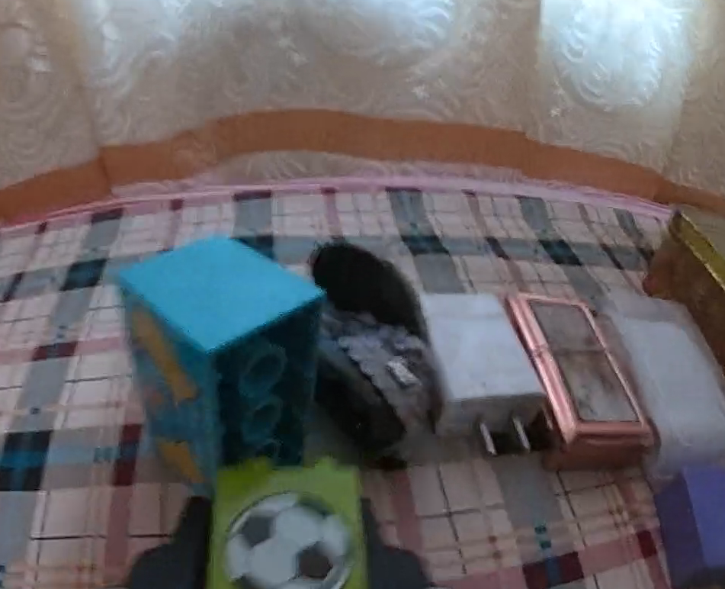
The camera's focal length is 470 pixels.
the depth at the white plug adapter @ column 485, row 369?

About 14.8 centimetres.

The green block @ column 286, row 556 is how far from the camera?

About 8.2 centimetres.

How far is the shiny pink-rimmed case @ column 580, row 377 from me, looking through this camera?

About 15.6 centimetres.

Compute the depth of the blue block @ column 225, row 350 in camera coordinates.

About 8.5 centimetres.

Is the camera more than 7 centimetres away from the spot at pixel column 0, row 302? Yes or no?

Yes.

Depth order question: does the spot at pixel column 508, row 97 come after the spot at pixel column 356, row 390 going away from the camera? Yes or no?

Yes.

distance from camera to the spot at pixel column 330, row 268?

About 15.5 centimetres.

